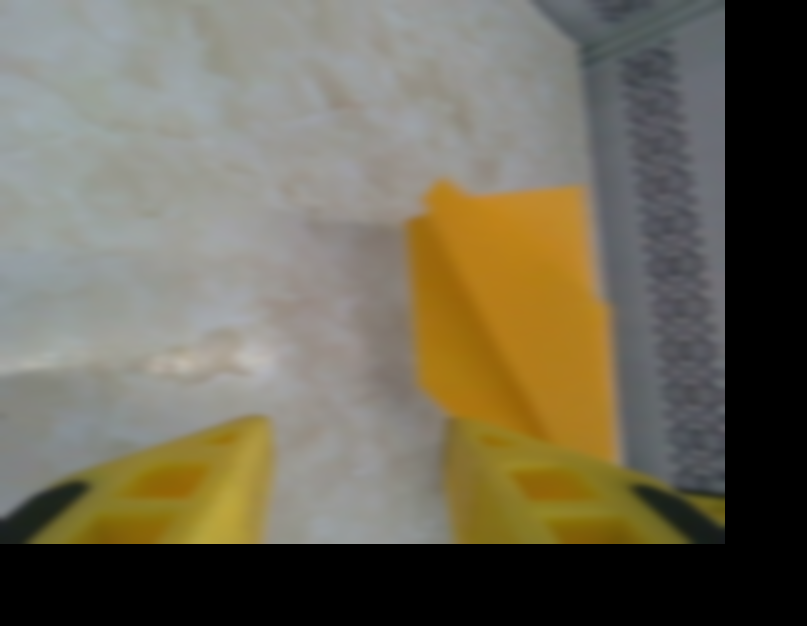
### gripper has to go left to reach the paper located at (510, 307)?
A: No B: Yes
A

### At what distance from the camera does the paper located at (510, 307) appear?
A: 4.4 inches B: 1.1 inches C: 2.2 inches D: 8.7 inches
D

